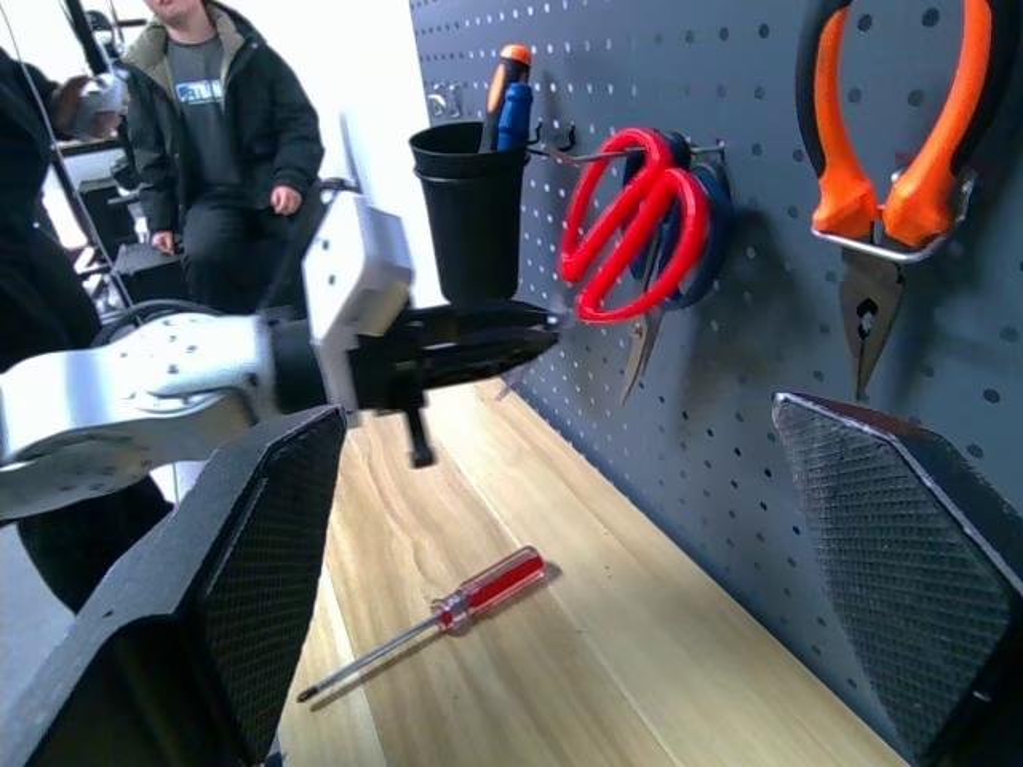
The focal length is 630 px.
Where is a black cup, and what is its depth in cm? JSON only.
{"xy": [470, 187], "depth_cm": 42.6}
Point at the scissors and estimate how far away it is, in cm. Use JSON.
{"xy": [662, 184], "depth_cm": 28.2}
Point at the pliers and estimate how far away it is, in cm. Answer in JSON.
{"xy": [915, 214], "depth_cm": 20.5}
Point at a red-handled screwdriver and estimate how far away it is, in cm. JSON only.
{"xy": [517, 571], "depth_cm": 45.6}
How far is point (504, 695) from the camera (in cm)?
38.7
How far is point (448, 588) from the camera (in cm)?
46.9
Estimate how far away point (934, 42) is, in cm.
20.4
